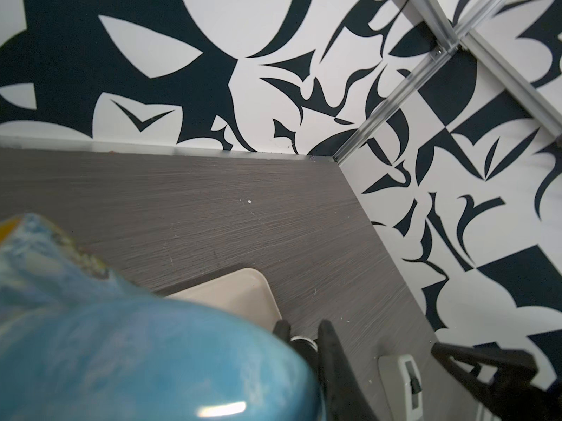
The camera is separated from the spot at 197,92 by 40.7 cm.
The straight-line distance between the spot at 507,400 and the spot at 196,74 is 52.9 cm.
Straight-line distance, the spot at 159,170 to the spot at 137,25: 19.0 cm.
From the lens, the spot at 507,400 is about 20.3 cm away.
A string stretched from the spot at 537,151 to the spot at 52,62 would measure 84.5 cm.
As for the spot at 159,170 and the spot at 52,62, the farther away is the spot at 159,170.
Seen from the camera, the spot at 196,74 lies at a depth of 38.0 cm.
